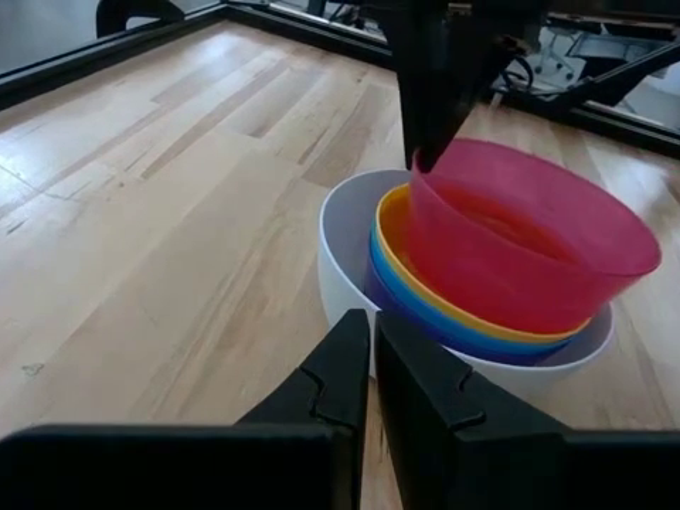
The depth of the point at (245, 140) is 412 millimetres.
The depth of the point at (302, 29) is 686 millimetres.
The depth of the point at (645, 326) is 337 millimetres.
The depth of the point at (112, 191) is 311 millimetres.
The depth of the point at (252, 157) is 392 millimetres.
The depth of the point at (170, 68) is 507 millimetres.
